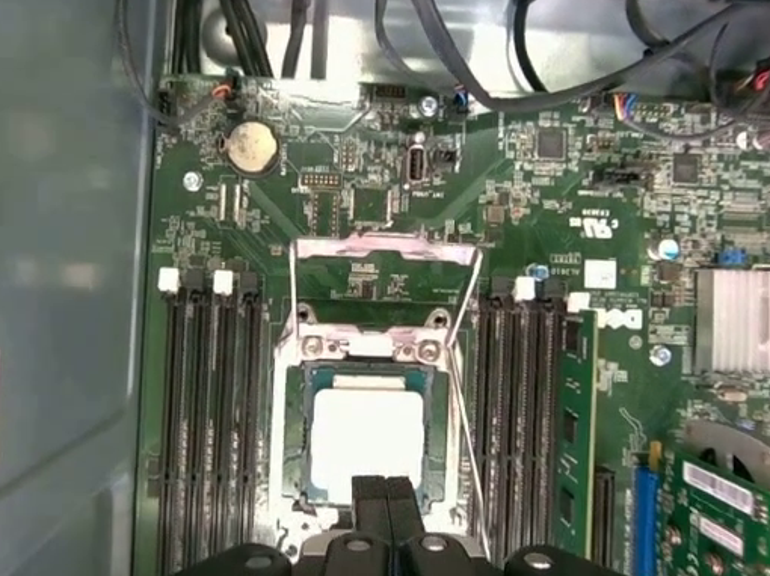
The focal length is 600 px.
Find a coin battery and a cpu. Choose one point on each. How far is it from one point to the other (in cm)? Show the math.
Coin battery: at (249, 145), depth ≈ 23.8 cm
Cpu: at (358, 438), depth ≈ 23.2 cm
Gap across the image ≈ 12.2 cm
Depth gap = 23.8 − 23.2 = 0.6 cm
Straight-line distance = √(gap across the image² + depth gap²) = √(12.2² + 0.6²) = 12.2 cm
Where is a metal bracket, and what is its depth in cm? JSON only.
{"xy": [382, 243], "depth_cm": 24.3}
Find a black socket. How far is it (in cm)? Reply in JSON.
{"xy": [305, 409], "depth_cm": 23.6}
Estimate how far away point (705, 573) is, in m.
0.203
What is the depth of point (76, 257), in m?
0.180
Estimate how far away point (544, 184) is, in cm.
24.8
